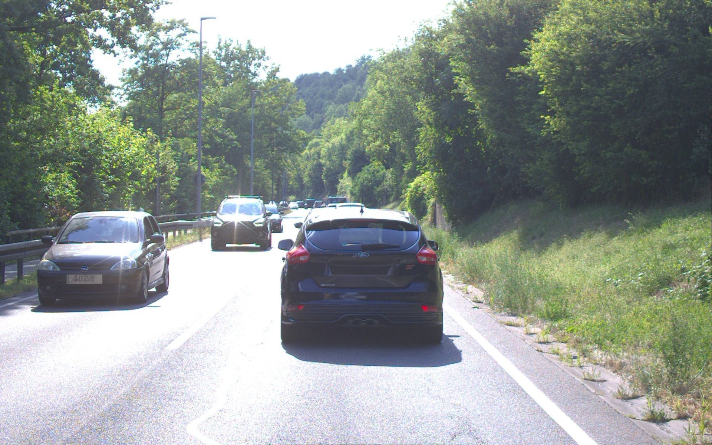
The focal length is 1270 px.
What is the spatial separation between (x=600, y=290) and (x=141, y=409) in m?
9.95

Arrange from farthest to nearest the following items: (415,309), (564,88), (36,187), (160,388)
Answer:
(36,187), (564,88), (415,309), (160,388)

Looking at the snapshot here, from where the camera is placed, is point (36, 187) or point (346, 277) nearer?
point (346, 277)

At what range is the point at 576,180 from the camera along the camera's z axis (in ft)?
123

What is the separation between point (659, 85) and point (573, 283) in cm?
834

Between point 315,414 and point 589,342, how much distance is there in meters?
5.20

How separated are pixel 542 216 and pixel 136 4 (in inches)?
550

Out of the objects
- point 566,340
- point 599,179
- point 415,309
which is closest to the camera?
point 415,309

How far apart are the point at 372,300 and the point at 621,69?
605 inches

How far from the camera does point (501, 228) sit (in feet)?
128

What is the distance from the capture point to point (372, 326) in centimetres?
1306

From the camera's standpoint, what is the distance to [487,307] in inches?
745

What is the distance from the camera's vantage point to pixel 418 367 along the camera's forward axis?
11.9 metres

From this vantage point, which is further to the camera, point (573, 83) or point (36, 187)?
point (36, 187)

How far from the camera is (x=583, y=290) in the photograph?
18253 mm

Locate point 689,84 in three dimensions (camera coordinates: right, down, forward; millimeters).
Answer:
(6502, -2573, 24608)

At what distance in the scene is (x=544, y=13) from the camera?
119ft

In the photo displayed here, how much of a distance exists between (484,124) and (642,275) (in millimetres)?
25451

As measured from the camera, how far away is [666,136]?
88.6 ft

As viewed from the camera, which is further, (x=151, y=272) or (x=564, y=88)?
(x=564, y=88)

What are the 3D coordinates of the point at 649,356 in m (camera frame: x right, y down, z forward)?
(2.90, 1.35, 12.45)

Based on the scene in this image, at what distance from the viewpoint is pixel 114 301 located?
19.9 meters

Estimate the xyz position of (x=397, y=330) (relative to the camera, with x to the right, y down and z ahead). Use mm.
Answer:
(466, 1180, 13386)
